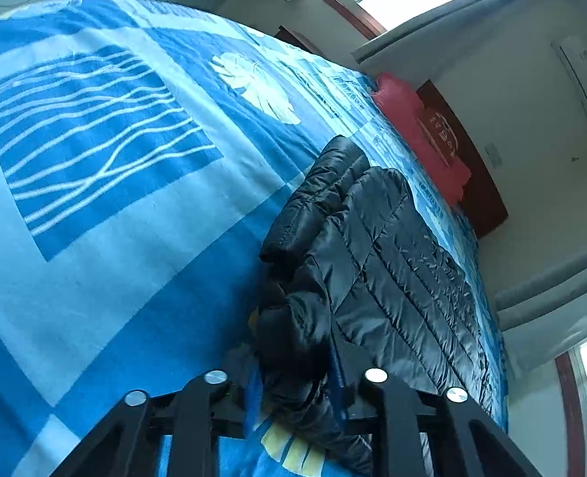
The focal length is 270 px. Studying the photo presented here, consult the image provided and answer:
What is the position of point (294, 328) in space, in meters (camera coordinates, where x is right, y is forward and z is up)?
(0.000, 0.100, -0.035)

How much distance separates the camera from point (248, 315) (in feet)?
0.507

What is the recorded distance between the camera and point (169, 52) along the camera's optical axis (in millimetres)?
216

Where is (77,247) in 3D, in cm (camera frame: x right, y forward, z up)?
(-10.5, 10.0, -0.2)

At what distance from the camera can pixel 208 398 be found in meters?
0.063

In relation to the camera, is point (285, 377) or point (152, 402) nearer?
point (152, 402)

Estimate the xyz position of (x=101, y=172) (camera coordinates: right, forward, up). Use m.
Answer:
(-0.111, 0.123, 0.040)

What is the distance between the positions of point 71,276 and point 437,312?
27.1 cm

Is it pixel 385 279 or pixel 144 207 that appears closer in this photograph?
pixel 144 207

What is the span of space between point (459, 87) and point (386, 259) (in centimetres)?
174.2

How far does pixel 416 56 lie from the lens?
1.218 metres

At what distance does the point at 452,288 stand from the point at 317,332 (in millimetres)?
239

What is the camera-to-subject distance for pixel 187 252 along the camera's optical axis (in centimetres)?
14.6

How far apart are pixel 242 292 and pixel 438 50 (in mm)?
1771

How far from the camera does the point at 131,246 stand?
0.123 m

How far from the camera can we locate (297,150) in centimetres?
29.9

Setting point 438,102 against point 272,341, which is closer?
point 272,341

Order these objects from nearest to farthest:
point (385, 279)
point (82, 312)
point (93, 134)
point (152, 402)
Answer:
point (152, 402) < point (82, 312) < point (93, 134) < point (385, 279)

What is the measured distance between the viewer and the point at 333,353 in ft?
0.297

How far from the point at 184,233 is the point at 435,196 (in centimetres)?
114.6

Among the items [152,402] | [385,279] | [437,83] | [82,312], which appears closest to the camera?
[152,402]

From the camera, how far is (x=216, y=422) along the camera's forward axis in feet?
0.192

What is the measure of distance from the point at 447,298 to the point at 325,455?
198 millimetres
